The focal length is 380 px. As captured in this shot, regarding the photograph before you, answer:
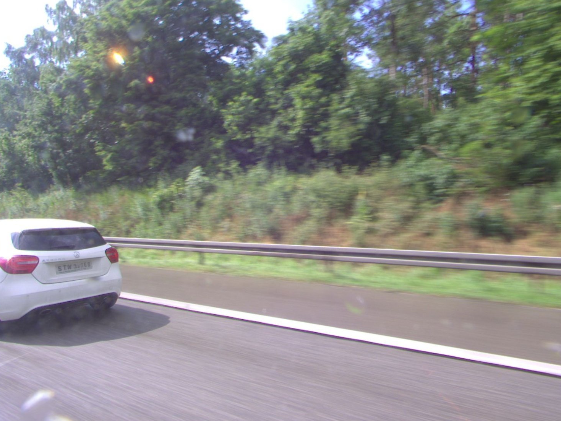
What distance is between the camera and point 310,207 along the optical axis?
1347 cm

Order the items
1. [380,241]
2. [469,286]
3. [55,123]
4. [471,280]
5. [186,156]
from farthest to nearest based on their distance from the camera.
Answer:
[55,123] → [186,156] → [380,241] → [471,280] → [469,286]

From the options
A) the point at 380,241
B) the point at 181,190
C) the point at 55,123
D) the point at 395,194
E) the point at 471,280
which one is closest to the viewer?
the point at 471,280

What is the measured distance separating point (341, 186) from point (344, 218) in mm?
1091

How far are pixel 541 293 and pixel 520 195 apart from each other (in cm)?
448

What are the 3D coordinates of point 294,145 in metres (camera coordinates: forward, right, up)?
(17.49, 0.65, 2.89)

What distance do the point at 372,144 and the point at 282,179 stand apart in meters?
3.91

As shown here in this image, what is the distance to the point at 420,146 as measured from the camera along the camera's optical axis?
50.7ft

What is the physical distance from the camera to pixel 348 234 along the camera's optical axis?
11.9 meters

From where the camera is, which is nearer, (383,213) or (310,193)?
(383,213)

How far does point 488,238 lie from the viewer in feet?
33.3

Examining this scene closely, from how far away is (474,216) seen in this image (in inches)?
396

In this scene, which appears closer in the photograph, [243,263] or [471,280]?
[471,280]

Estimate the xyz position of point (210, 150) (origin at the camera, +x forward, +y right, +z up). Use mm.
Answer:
(20649, -3869, 3158)

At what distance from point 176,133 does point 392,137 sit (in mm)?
11384

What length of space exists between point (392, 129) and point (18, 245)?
44.2 feet

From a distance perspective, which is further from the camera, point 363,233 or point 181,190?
point 181,190

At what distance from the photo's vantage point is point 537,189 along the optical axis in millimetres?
10671

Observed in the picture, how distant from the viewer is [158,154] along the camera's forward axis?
20.4 metres

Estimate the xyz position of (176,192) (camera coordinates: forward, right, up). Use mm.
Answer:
(17310, -4825, 800)

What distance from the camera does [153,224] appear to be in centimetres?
1676

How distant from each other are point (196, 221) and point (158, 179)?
278 inches

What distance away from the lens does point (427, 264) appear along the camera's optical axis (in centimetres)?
748
